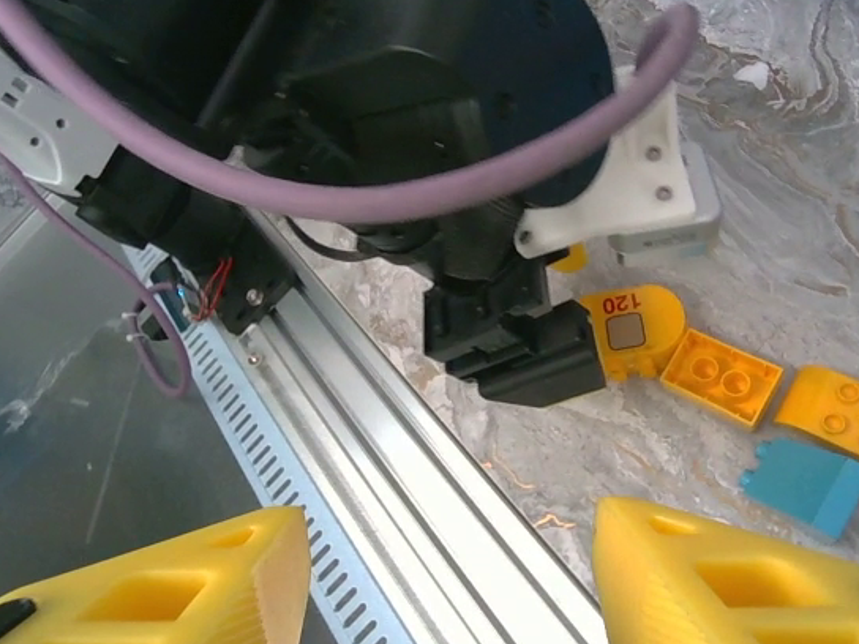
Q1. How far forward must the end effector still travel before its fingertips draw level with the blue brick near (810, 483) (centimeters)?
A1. 12.6

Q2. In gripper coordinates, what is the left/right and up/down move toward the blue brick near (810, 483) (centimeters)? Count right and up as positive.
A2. [+15.2, -10.7]

